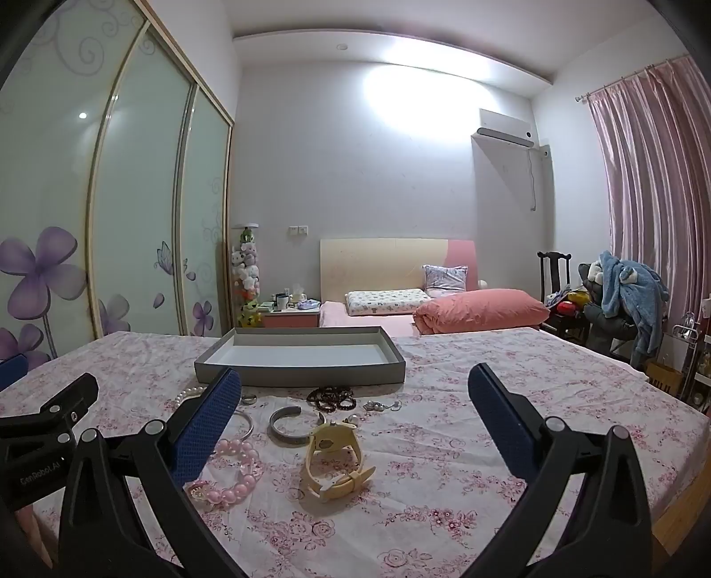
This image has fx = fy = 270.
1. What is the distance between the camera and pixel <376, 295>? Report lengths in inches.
86.5 in
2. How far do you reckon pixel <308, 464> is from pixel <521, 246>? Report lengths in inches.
123.0 in
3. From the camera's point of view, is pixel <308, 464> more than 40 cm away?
No
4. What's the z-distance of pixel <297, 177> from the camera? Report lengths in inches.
92.2 in
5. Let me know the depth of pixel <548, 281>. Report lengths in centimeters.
227.1 cm
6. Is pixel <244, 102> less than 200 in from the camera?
Yes
